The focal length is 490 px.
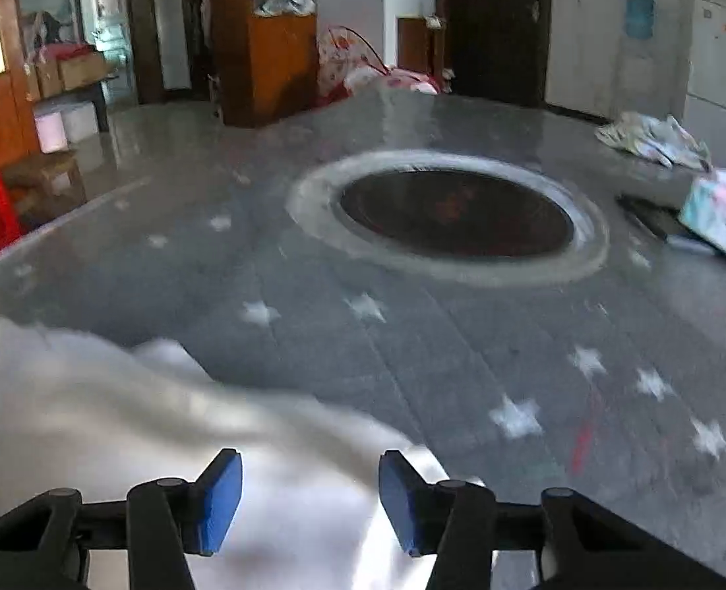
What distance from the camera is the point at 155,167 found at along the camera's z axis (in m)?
2.689

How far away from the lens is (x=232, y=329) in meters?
0.291

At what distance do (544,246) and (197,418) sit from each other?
1.063ft

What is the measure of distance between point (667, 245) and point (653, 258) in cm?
4.8

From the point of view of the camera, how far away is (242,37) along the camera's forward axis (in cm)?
298.0

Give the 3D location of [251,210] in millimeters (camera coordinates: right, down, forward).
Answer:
(-102, -80, 444)

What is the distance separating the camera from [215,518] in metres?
0.093

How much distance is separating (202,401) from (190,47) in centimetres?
472.1

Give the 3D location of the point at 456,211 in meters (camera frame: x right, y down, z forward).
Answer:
(0.090, -0.081, 0.461)

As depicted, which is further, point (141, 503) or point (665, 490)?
point (665, 490)

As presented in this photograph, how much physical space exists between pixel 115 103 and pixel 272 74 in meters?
1.945

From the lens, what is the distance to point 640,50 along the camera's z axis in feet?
10.544

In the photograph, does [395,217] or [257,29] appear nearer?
[395,217]

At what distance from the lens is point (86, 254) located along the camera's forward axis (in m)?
0.376

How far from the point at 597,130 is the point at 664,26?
141.28 inches

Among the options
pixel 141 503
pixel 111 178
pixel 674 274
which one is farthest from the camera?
pixel 111 178

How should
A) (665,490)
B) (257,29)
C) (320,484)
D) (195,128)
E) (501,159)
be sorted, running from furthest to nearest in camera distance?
(195,128) → (257,29) → (501,159) → (665,490) → (320,484)

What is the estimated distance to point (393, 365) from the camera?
26.9 centimetres

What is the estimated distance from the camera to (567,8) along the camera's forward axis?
134.50 inches

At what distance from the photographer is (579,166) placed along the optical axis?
24.20 inches

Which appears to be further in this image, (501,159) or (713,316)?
(501,159)

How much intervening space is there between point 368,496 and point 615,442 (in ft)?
0.465

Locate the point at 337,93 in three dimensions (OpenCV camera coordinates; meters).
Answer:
(-0.158, -1.477, 3.364)
